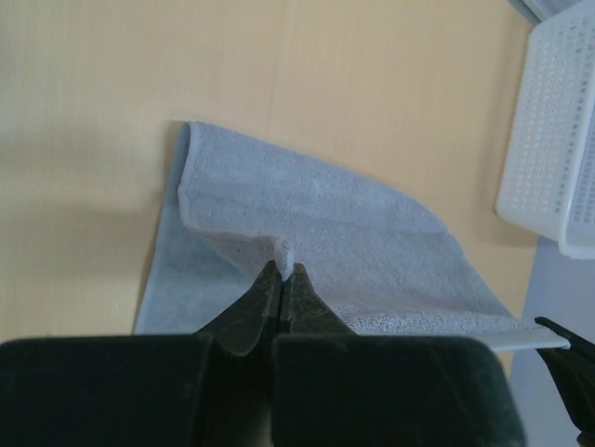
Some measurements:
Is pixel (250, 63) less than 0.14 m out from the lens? no
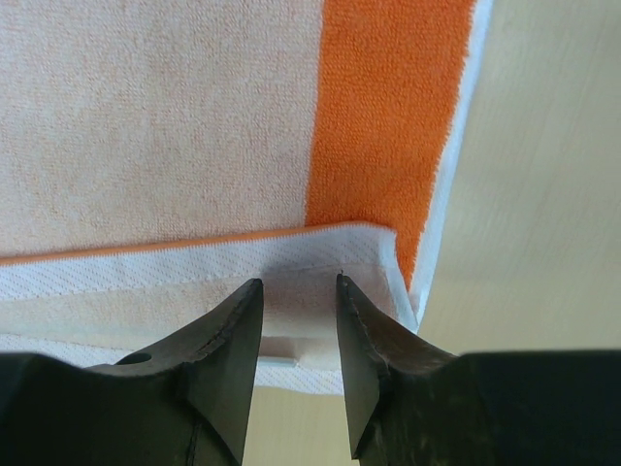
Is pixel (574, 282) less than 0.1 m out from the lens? no
